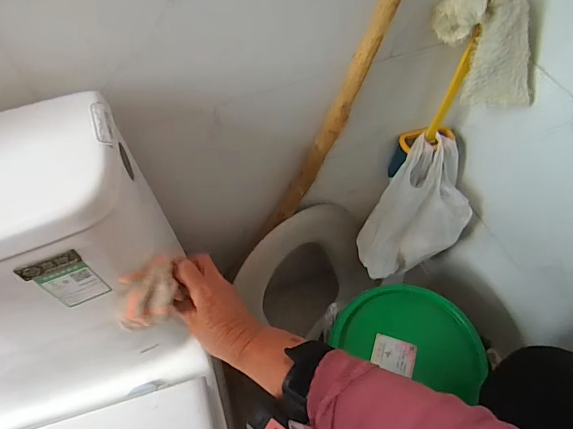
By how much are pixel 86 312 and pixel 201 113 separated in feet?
1.064

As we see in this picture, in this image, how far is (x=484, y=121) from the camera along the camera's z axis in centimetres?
68.3

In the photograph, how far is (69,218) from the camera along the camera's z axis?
347 mm

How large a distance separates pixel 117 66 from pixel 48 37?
0.208ft

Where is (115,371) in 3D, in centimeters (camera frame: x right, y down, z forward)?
(-24.2, 22.3, 58.2)

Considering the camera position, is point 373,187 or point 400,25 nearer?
point 400,25

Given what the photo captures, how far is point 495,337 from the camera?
34.90 inches

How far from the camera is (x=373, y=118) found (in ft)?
2.352

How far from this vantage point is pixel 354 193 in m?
0.830

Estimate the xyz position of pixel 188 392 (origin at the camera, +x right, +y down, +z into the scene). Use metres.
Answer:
(-0.124, 0.228, 0.524)

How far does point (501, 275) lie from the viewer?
0.761 m

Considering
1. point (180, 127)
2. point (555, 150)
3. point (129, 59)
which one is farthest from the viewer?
point (555, 150)

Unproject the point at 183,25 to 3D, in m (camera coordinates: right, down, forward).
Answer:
(-0.104, -0.192, 0.416)

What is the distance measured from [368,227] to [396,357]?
0.234 m

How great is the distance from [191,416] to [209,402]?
0.029 meters

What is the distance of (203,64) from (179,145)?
0.386ft

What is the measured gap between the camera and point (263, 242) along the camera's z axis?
0.729 m

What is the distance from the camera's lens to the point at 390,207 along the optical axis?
0.728 meters

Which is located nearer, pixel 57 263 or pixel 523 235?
pixel 57 263

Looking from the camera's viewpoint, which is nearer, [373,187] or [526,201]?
[526,201]

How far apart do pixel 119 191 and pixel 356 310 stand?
18.95 inches

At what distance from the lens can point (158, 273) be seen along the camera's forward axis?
43.9cm

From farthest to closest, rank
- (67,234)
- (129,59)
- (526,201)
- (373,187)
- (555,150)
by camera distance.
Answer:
(373,187), (526,201), (555,150), (129,59), (67,234)
